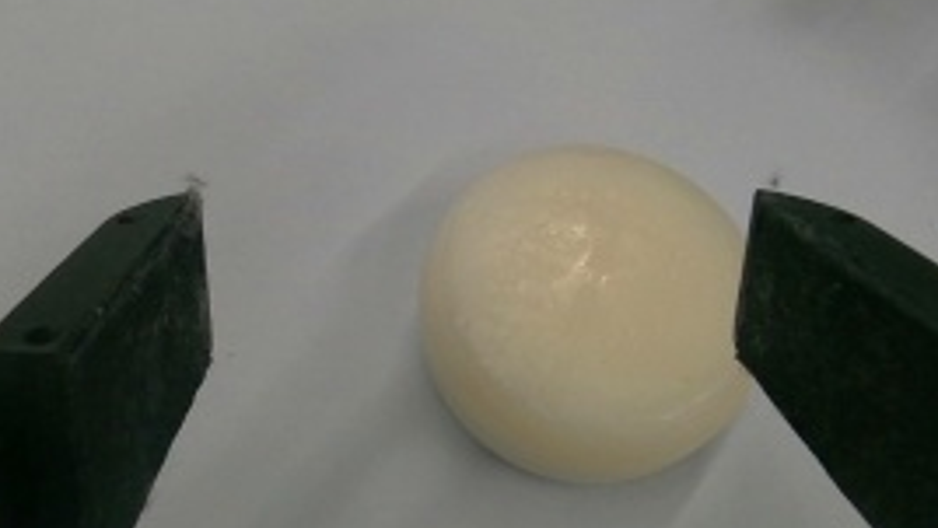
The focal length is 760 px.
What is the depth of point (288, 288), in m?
0.178
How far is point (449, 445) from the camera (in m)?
0.158
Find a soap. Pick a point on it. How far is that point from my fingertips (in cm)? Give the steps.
Where the fingertips would meet: pixel (460, 246), depth ≈ 11.4 cm
Soap: pixel (582, 260), depth ≈ 14.3 cm
Forward = object depth − fingertip depth = 14.3 − 11.4 = 2.9 cm
Right of the fingertips ≈ 2.6 cm
Down from the fingertips ≈ 0.5 cm
Straight-line distance = √(forward² + right² + down²) = √(2.9² + 2.6² + 0.5²) = 3.9 cm
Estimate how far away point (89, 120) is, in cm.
20.5
